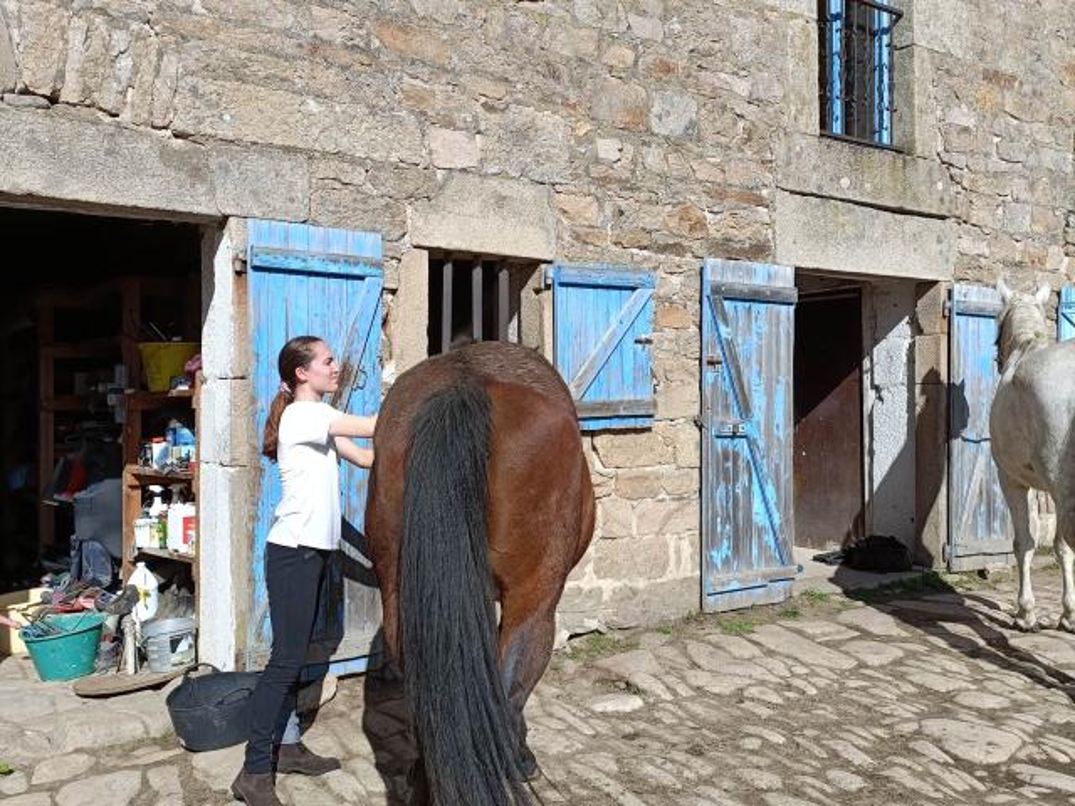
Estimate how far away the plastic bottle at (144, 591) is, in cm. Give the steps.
Edges: (139, 562), (149, 620)
True size: about 30.6 cm
Size in the image = sqrt((149 - 139)^2 + (620 - 562)^2) = 59 px
Focal length: about 960 px
Distance = focal length * true size / size in the image = 960 * 30.6 / 59 = 497.9 cm
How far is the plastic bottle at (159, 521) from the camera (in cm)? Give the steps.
Edges: (159, 485), (156, 548)
True size: about 34.2 cm
Size in the image = sqrt((159 - 156)^2 + (548 - 485)^2) = 63 px
Distance = focal length * true size / size in the image = 960 * 34.2 / 63 = 521.1 cm
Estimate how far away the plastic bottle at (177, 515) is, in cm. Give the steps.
Edges: (178, 485), (173, 551)
True size: about 34.8 cm
Size in the image = sqrt((178 - 173)^2 + (551 - 485)^2) = 66 px
Distance = focal length * true size / size in the image = 960 * 34.8 / 66 = 506.2 cm
